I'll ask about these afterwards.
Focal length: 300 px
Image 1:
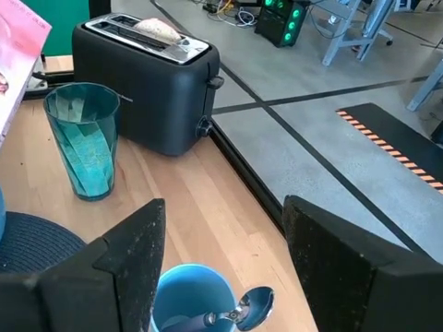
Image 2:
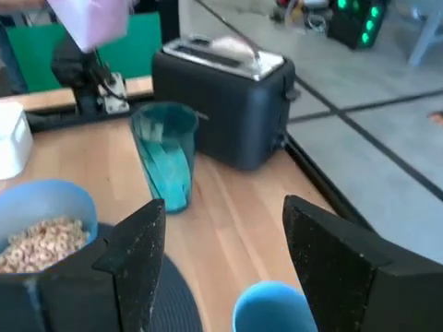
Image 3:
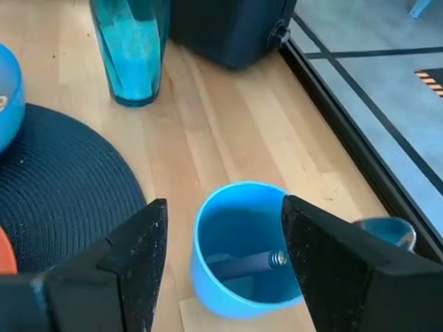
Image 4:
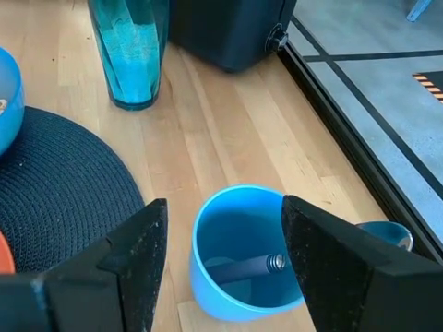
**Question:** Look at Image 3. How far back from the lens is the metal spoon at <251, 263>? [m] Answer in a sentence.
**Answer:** The camera is 0.20 m from the metal spoon at <251, 263>.

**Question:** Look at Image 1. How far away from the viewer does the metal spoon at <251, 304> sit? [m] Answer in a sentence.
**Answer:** It's 0.24 m away.

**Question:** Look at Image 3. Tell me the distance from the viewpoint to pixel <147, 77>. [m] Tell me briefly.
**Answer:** Maybe 0.33 m.

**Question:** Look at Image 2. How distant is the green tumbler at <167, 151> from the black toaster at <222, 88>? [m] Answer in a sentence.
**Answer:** They're about 0.15 m apart.

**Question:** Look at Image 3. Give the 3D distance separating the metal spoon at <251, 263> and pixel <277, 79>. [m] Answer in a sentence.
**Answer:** They're about 0.32 m apart.

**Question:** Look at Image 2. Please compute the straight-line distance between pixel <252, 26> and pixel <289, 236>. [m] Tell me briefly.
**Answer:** About 4.06 m, straight-line.

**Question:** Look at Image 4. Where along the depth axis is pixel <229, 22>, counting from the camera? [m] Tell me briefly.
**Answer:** Depth: 0.37 m.

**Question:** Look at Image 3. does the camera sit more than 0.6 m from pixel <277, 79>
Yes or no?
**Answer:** no

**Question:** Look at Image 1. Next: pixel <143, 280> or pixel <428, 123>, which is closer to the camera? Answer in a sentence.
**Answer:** Pixel <143, 280> is nearer.

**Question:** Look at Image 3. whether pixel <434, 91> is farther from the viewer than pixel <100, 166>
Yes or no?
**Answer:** yes

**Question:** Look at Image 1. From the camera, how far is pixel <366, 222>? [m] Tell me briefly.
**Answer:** 1.69 m from the camera.

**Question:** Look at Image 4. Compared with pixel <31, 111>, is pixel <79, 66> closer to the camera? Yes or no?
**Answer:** no

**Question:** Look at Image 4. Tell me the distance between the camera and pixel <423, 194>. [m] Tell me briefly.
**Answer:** Roughly 1.54 m from the viewpoint.

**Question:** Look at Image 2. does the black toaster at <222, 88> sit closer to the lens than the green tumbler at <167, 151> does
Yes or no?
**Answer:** no

